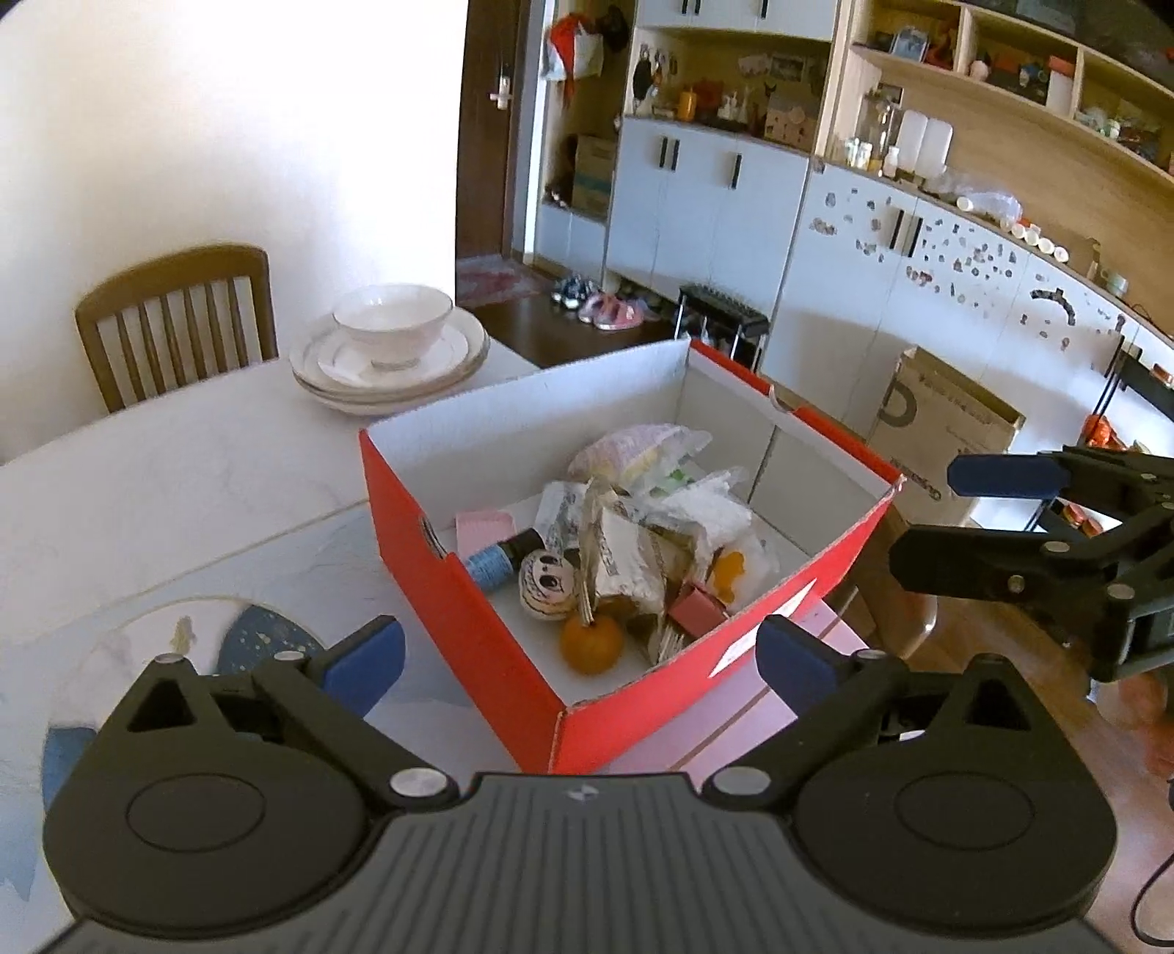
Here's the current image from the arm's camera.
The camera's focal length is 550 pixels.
Tell me the width of the smooth orange fruit at 593,650 in the real world. Use millimeters. Answer: 35 millimeters
Which of these is closer to the viewer: the cardboard box at 483,448 or the bowl? Answer: the cardboard box
Tell me how far into the scene the smooth orange fruit at 593,650 sits, measured from the camera. Use millimeters. Answer: 299 millimeters
